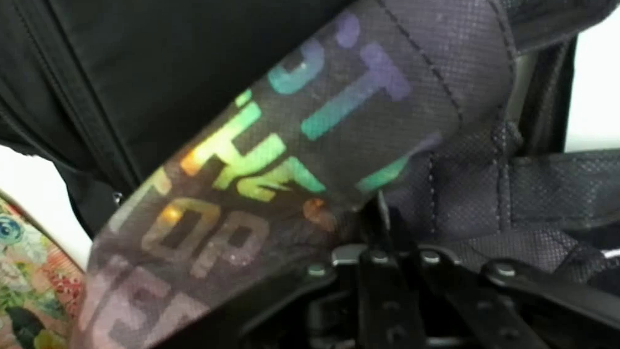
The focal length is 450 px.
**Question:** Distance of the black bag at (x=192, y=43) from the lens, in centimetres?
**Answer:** I'd say 14.0 cm.

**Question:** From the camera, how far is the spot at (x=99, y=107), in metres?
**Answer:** I'd estimate 0.144 m.

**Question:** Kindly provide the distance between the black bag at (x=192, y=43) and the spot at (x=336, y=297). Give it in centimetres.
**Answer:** Best guess: 8.7 cm.

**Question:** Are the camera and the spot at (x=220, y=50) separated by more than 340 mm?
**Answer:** no

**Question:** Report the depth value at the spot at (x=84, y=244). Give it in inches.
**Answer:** 12.5 in.

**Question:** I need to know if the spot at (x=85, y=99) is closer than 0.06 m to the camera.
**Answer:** no

